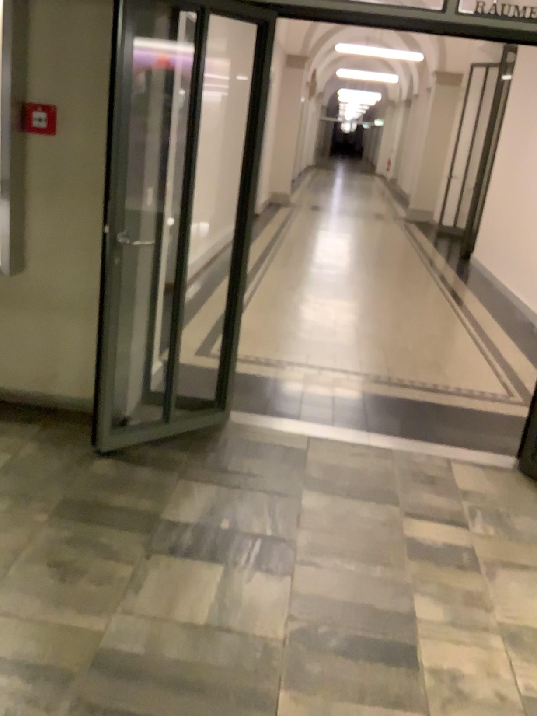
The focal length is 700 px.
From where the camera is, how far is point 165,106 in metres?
3.56

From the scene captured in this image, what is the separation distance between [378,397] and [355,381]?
0.26 metres

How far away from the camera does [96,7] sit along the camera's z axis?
3.20m

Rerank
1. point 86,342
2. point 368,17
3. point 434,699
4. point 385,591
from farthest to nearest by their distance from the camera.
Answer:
point 86,342 → point 368,17 → point 385,591 → point 434,699

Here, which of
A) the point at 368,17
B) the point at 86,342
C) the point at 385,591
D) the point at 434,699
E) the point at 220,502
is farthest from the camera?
the point at 86,342

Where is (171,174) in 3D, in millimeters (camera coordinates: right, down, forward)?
(-515, -975, 3715)

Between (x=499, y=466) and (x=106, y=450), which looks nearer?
(x=106, y=450)

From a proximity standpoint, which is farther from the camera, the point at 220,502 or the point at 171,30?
the point at 171,30

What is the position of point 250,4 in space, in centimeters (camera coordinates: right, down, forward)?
(-8, -160, 315)

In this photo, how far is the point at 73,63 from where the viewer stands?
10.8ft

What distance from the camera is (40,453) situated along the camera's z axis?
3.33 meters

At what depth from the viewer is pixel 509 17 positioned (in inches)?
128

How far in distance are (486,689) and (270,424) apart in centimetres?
194

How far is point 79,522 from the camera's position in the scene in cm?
284

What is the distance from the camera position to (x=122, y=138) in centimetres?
300

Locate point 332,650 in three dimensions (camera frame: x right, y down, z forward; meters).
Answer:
(0.21, 0.96, 2.35)

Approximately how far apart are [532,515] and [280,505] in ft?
3.97

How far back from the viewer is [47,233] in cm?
352

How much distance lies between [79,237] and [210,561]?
1.78 m

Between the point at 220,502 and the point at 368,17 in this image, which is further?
the point at 368,17

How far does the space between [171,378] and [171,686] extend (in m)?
1.78

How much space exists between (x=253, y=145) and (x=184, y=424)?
4.82 ft

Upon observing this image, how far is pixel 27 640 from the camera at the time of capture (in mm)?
2201
